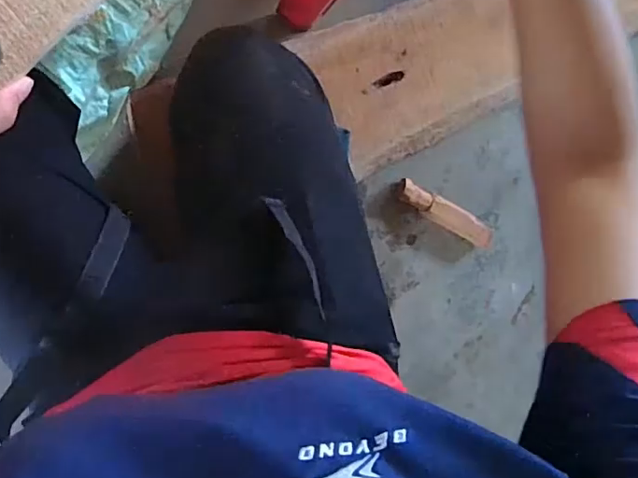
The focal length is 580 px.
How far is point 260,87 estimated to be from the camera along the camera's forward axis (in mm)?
586

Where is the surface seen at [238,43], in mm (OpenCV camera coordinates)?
(-85, -216, 608)

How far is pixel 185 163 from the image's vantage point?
2.011ft

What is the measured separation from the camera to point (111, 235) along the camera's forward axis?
1.640ft

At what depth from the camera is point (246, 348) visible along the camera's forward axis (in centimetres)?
45.5

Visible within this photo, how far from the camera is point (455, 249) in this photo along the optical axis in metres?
0.900

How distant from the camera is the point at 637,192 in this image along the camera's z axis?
289 millimetres

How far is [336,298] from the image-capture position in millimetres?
509

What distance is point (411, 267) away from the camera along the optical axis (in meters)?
0.893

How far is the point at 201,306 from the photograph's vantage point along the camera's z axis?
0.488 m
